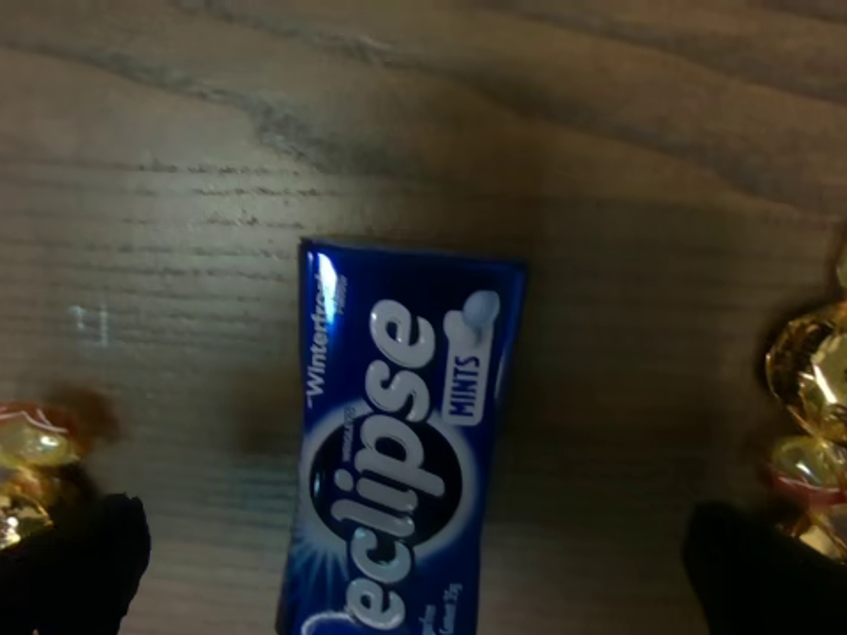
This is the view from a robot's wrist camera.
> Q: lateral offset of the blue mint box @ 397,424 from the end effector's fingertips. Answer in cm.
Left: 0.4 cm.
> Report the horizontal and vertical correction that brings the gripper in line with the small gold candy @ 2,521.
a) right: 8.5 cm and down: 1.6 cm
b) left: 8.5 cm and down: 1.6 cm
b) left: 8.5 cm and down: 1.6 cm
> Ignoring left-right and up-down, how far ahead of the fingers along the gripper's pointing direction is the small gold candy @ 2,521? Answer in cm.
0.8 cm.
